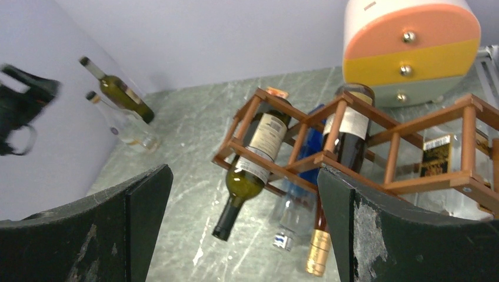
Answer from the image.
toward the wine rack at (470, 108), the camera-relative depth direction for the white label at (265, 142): closer
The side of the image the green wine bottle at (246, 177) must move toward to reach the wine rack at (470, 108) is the right.
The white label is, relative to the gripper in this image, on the right.
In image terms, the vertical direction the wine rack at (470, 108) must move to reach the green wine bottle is down.
